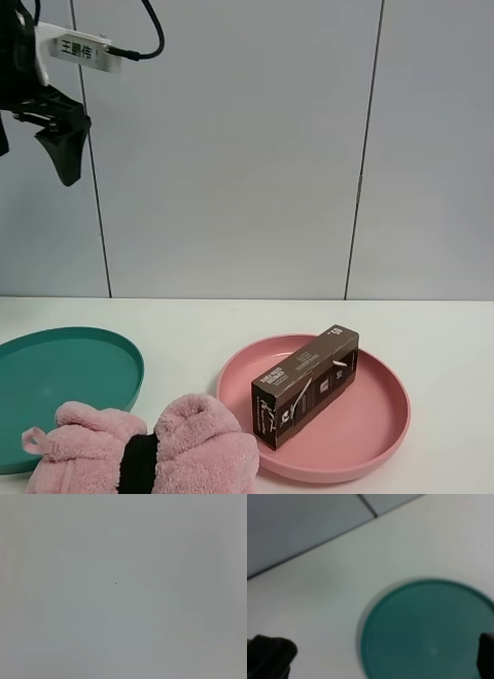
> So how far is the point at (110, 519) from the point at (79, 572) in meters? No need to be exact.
0.12
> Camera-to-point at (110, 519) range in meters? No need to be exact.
0.52
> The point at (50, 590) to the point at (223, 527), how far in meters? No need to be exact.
0.28
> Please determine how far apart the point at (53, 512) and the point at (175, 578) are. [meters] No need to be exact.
0.22
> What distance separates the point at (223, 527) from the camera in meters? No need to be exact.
0.51
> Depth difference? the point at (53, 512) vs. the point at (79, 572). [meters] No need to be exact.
0.07
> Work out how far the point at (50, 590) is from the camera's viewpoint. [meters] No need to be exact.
0.43
